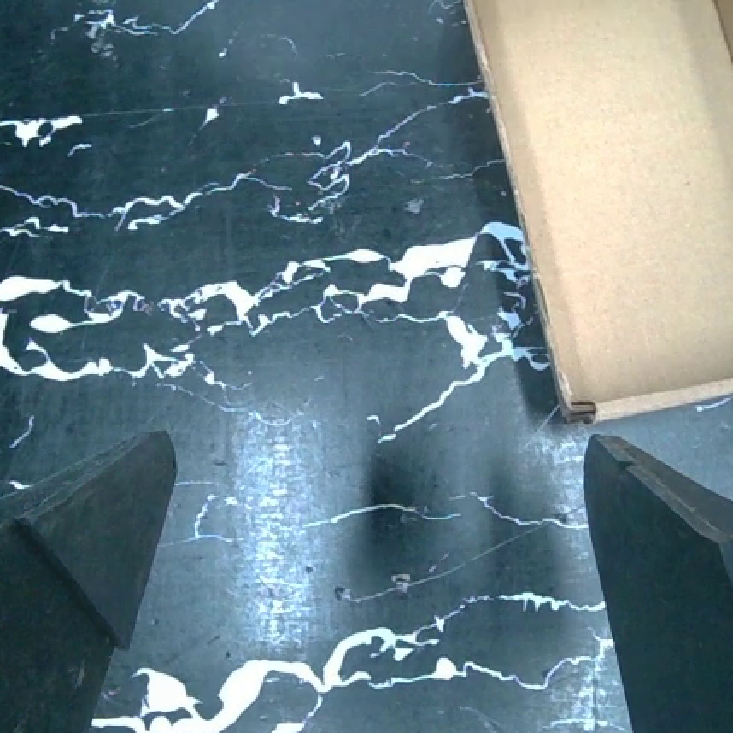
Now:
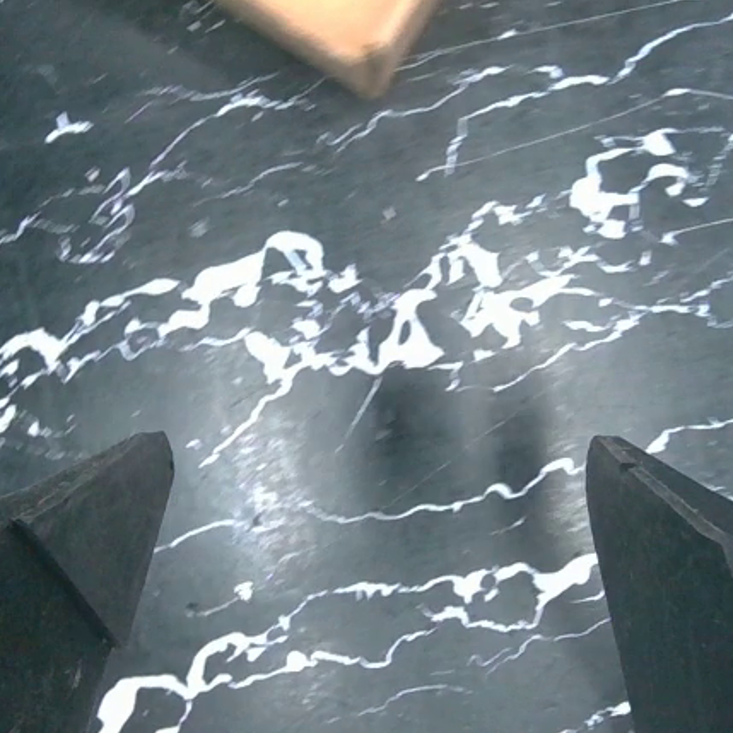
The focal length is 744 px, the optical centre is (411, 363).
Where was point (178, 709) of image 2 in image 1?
[308, 703]
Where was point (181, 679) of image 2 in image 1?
[317, 669]
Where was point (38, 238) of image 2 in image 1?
[251, 193]
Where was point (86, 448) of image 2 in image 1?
[262, 406]
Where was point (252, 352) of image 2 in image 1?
[451, 334]
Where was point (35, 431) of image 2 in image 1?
[211, 380]
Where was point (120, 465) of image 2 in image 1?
on the gripper
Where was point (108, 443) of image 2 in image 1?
[284, 404]
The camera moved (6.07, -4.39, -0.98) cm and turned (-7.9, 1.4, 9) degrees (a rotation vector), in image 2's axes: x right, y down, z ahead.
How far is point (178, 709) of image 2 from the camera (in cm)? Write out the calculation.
Same point in image 1: (308, 703)
Lens distortion: small
Without the rotation = (308, 703) rotated by (7.9, -1.4, -9) degrees = (339, 599)
Disparity in x = 339 - 178 = 161 px
Pixels from centre = 339 - 411 = -72 px
Depth = (focal length · move right - pixels from centre · move ahead) / disparity = (744 · 6.07 - (-72) · (-0.98)) / 161 = (4516.08 - 70.56) / 161 = 4445.52 / 161 = 27.6 cm
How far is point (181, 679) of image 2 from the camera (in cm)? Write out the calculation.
Same point in image 1: (317, 669)
Lens distortion: small
Without the rotation = (317, 669) rotated by (7.9, -1.4, -9) degrees = (342, 567)
Disparity in x = 342 - 181 = 161 px
Pixels from centre = 342 - 411 = -69 px
Depth = (focal length · move right - pixels from centre · move ahead) / disparity = (744 · 6.07 - (-69) · (-0.98)) / 161 = (4516.08 - 67.62) / 161 = 4448.46 / 161 = 27.6 cm
